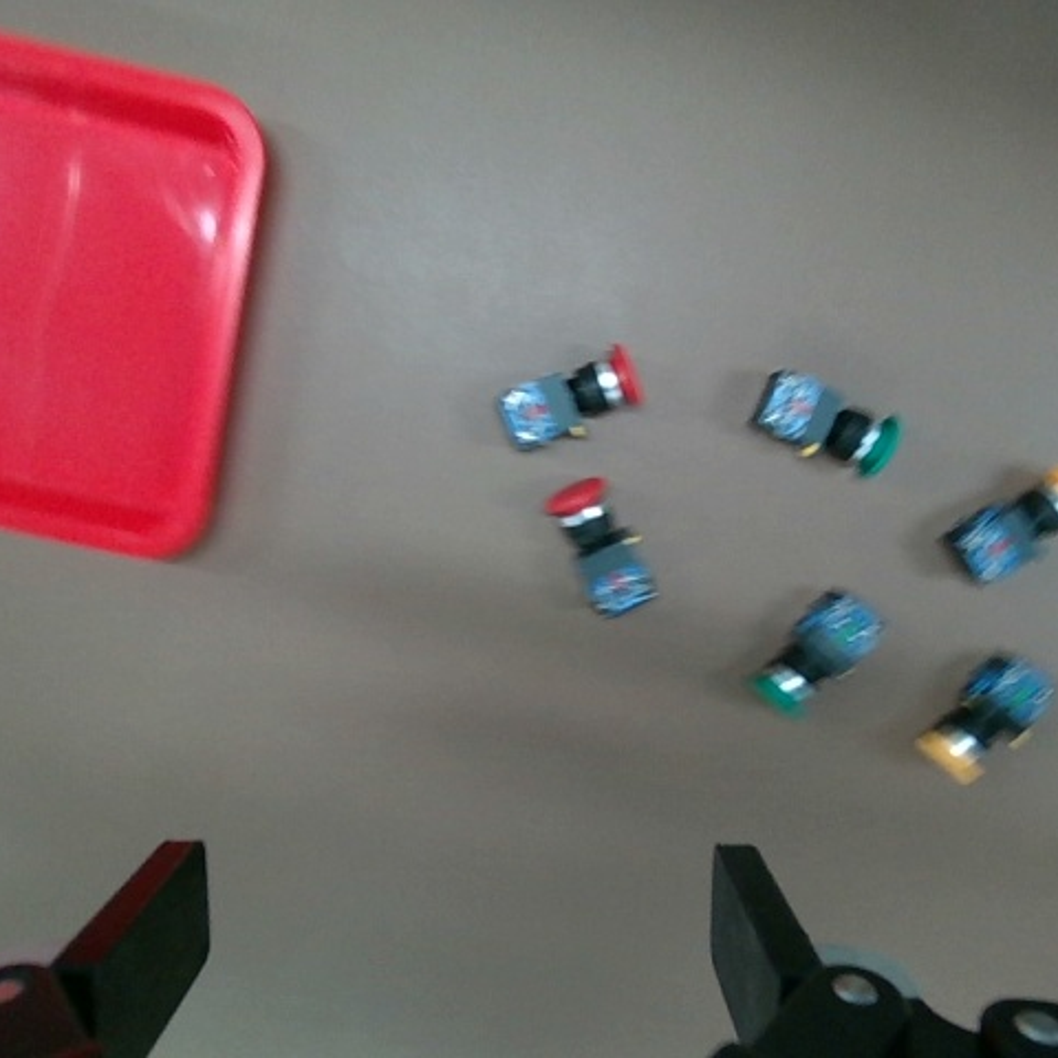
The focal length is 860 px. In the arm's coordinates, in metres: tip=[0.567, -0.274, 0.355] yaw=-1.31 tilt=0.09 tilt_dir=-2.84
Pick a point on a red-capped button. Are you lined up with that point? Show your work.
Red-capped button: at (585, 494)
Where the gripper would land: (496, 534)
Offset right in the picture ≈ 0.052 m
Offset up in the picture ≈ 0.027 m
Picture right, in the arm's axes = (cos(yaw), sin(yaw)) = (cos(-1.31), sin(-1.31)) = (0.258, -0.966)
Picture up, in the arm's axes = (-sin(yaw), cos(yaw)) = (0.966, 0.258)
Move = offset right × picture right + offset up × picture up = 0.052 × (0.258, -0.966) + 0.027 × (0.966, 0.258) = (0.039, -0.043) m
New position = tip + move = (0.567, -0.274) + (0.039, -0.043) = (0.606, -0.317) m
Length of the move = √(0.039² + (-0.043)²) = 0.058 m
Lined up (within 0.02 m)? 0.058 ≥ 0.02, so no
